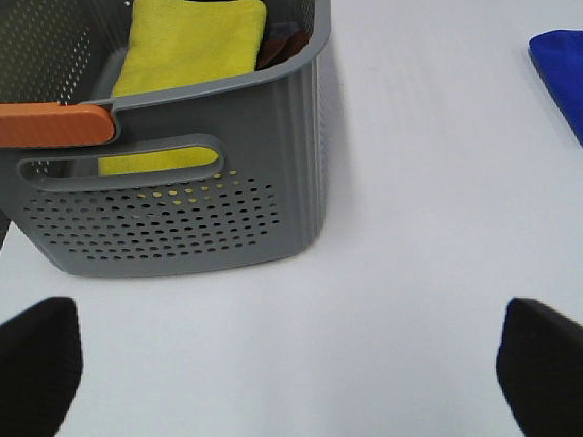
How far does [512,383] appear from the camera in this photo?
117 millimetres

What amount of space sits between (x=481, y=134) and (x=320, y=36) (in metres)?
0.247

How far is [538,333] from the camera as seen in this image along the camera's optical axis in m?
0.106

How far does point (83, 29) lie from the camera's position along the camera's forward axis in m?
0.531

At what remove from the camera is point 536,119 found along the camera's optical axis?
477 mm

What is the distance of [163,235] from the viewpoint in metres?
0.364

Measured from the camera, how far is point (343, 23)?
23.54 inches

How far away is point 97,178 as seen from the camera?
0.314 metres

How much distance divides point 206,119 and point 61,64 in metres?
0.284

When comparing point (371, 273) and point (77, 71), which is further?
point (77, 71)

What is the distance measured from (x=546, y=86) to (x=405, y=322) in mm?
287

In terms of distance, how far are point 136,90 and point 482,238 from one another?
0.337 m

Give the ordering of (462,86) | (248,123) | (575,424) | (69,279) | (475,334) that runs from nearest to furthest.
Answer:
(575,424)
(248,123)
(475,334)
(69,279)
(462,86)

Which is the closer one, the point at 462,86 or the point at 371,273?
the point at 371,273

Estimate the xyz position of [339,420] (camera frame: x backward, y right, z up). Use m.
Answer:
(-0.341, 0.031, -0.128)

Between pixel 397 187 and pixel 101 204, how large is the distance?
0.783 ft

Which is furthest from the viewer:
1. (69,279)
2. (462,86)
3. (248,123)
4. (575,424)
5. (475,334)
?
(462,86)

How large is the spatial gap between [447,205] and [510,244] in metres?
0.056

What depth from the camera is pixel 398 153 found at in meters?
0.469

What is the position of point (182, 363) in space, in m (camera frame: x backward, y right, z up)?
(-0.377, -0.077, -0.102)

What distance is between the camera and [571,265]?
0.387m

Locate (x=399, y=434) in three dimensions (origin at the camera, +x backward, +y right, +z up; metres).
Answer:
(-0.332, 0.067, -0.133)

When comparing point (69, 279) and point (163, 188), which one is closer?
point (163, 188)
